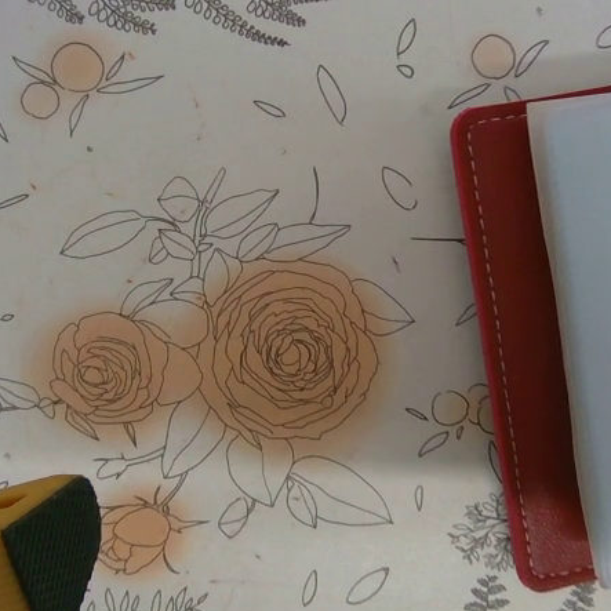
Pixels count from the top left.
Give the lateral move that would center the gripper on the floral cloth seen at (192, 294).
Answer:
Left 3.6cm
Give me the range from the camera to the floral cloth.
Answer:
12.1cm
Looking at the wrist feed, should the fingers be moved up or down to point at the floral cloth?
Answer:
Up
